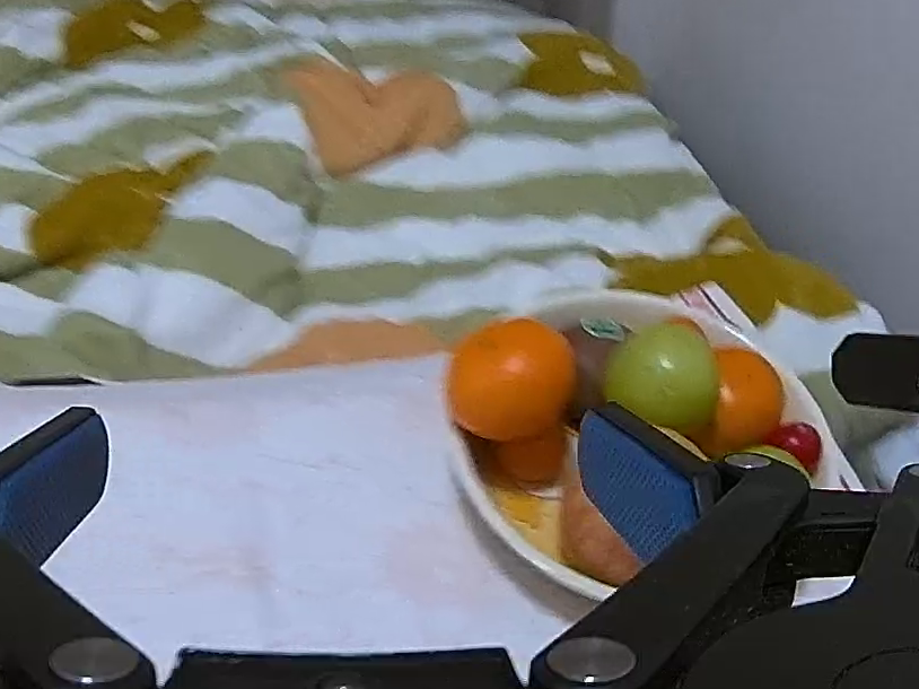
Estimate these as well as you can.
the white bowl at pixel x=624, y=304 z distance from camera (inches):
17.6
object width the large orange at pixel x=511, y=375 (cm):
5.8
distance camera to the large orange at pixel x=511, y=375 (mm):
352
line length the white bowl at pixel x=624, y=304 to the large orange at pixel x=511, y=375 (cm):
12.9
